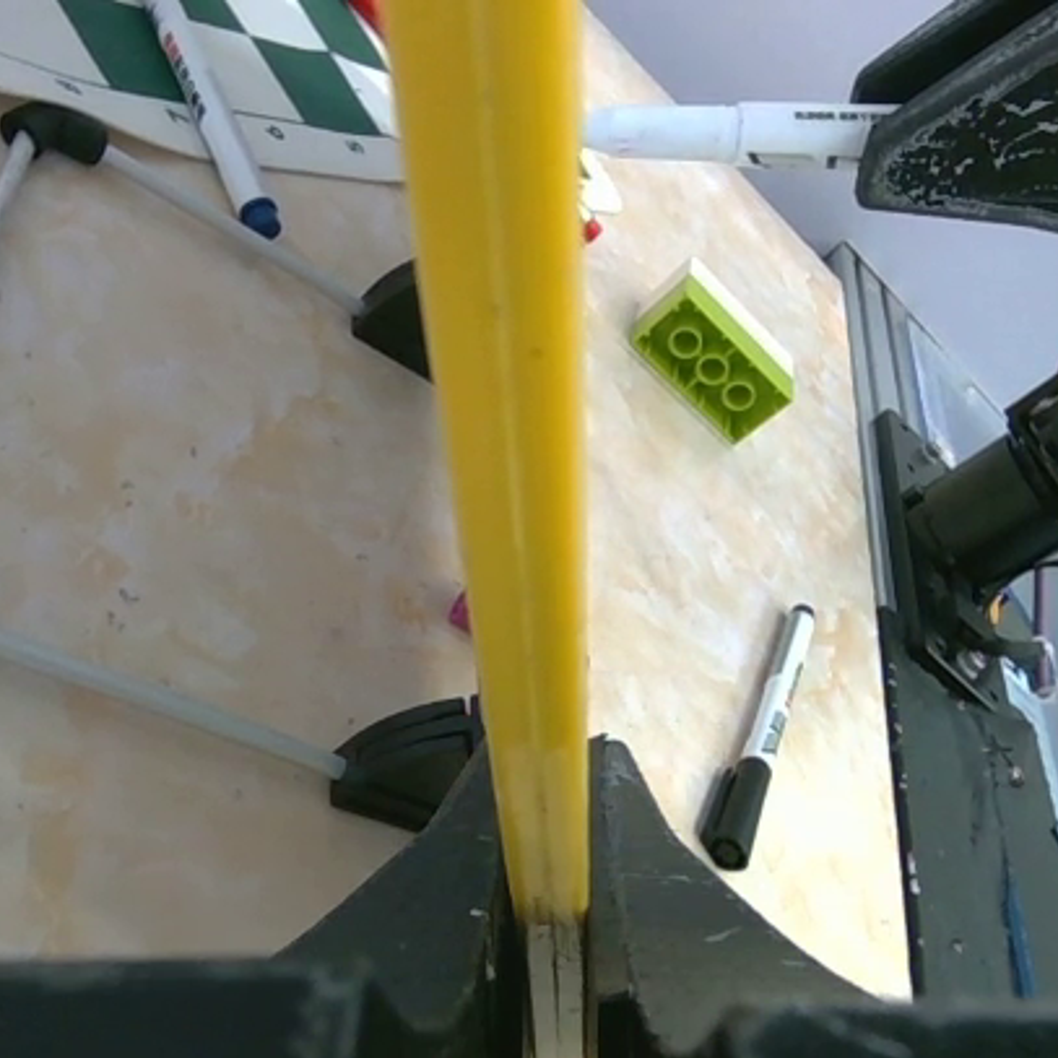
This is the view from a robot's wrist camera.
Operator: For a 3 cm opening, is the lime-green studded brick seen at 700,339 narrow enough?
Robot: nope
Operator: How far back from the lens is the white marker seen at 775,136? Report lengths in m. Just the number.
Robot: 0.184
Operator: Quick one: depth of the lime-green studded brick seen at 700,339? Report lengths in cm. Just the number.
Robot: 46.0
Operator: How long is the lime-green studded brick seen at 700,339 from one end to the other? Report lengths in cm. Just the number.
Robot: 6.9
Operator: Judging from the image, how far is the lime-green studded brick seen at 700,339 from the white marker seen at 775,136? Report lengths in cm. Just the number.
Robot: 27.9
